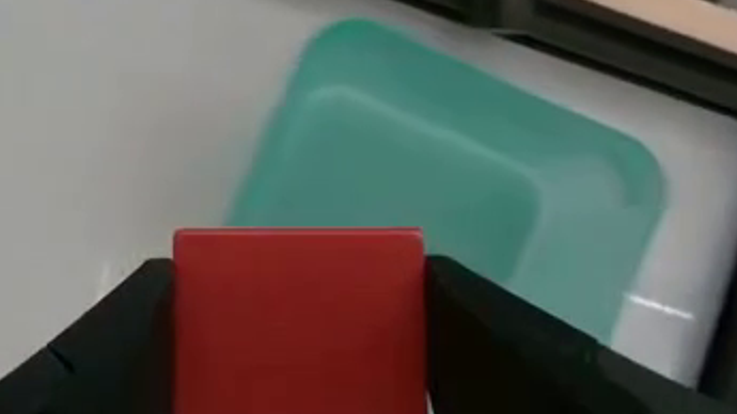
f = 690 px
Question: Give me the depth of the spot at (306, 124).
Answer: 298 millimetres.

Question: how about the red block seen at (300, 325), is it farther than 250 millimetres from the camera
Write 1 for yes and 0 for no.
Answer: 0

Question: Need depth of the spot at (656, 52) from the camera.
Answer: 323 millimetres.

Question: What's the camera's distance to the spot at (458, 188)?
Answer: 310 millimetres.

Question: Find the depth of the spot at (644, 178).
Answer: 324 millimetres.

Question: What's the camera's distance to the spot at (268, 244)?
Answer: 105 millimetres.

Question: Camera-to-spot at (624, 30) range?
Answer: 319 millimetres.

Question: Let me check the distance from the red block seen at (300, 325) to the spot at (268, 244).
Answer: 13 millimetres.

